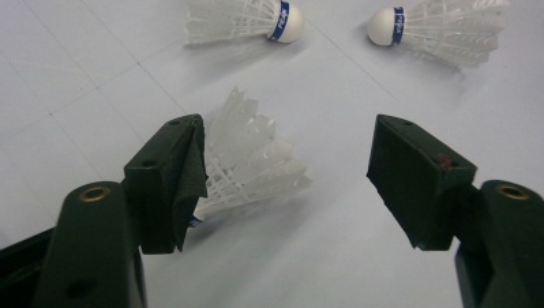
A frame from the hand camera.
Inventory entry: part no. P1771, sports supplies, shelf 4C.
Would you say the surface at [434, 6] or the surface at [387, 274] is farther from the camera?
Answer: The surface at [434, 6].
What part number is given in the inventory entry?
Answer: P1771
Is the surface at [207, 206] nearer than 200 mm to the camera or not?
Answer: Yes.
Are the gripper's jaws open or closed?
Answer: Open
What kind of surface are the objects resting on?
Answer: A flat white surface with thin lines
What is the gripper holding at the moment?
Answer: The gripper doesn't appear to be holding anything.
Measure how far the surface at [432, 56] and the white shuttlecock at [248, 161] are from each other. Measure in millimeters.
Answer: 189 mm.
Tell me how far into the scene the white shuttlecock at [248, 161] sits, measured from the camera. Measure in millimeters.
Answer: 131 mm.
